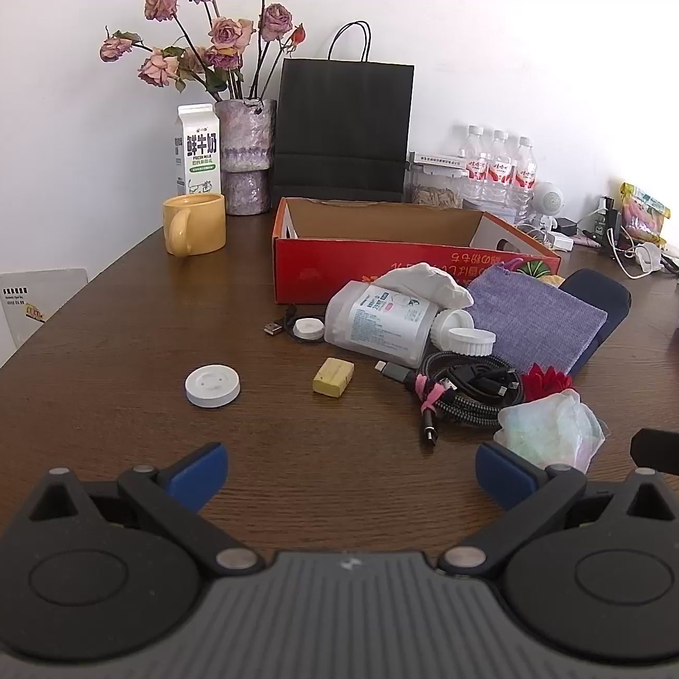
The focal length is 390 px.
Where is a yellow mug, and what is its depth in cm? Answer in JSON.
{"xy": [196, 224], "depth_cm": 49.7}
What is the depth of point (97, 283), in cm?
43.4
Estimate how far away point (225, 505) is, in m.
0.195
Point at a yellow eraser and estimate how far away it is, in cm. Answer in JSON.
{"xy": [332, 376], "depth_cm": 28.2}
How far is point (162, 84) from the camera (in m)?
0.497
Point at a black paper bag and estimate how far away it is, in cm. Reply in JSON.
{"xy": [344, 126], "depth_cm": 65.4}
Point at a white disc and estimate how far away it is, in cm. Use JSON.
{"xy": [212, 386], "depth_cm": 26.6}
